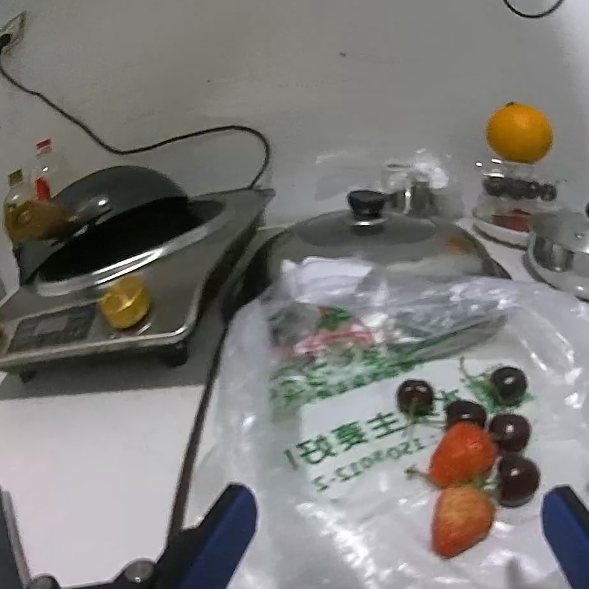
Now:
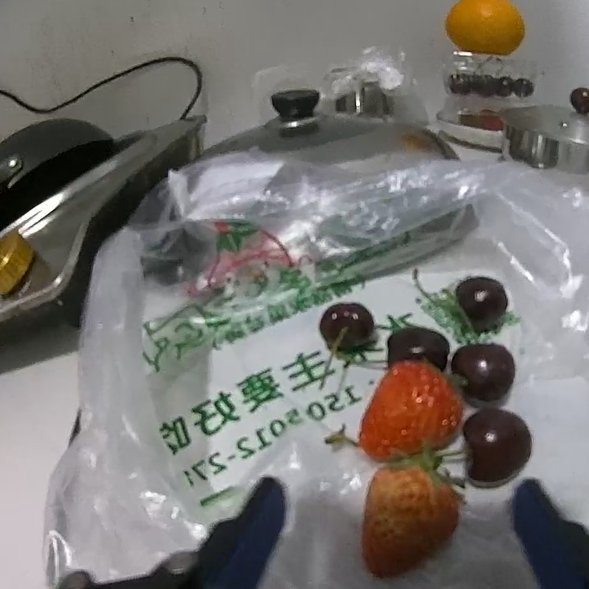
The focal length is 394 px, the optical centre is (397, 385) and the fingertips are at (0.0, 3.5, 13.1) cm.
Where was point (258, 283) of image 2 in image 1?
[346, 356]
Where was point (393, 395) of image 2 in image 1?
[455, 443]
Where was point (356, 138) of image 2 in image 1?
[416, 243]
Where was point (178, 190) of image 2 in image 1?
[292, 277]
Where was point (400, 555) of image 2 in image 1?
[458, 543]
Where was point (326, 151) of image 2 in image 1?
[391, 251]
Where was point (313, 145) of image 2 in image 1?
[380, 243]
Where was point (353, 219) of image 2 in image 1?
[420, 317]
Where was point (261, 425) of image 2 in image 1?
[354, 459]
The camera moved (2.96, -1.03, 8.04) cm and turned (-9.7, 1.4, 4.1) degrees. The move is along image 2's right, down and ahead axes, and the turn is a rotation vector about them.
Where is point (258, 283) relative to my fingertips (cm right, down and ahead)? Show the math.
Same point in image 1: (346, 356)
Lens distortion: too large to triangulate
Depth ≈ 20.8 cm
Right of the camera ≈ -7.9 cm
Down from the camera ≈ -5.8 cm
Offset = (right, down, depth) − fingertips = (-7.9, -5.8, 20.8) − (0.0, 3.5, 13.1) = (-7.9, -9.3, 7.7) cm
Between the fingers? no
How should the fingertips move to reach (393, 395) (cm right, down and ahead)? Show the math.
Same point in image 1: (455, 443)
Lens distortion: small
Without the rotation = (455, 443) rotated by (9.7, -1.4, -4.1) degrees = (446, 372)
Disparity in x = 446 − 393 = 53 px
Pixels from centre = 446 − 397 = 49 px
Depth = (focal length × move right − pixels from centre × move ahead) ÷ disparity = (394 × 2.96 − 49 × 8.04) ÷ 53 = (1166.24 − 393.96) ÷ 53 = 772.28 ÷ 53 = 14.6 cm
Right of the camera = (x − centre x) × depth ÷ focal length = (393 − 397) × 14.6 ÷ 394 = -0.1 cm
Down from the camera = (y − centre y) × depth ÷ focal length = (395 − 385) × 14.6 ÷ 394 = 0.4 cm
Offset = (right, down, depth) − fingertips = (-0.1, 0.4, 14.6) − (0.0, 3.5, 13.1) = (-0.1, -3.1, 1.5) cm
Between the fingers? no
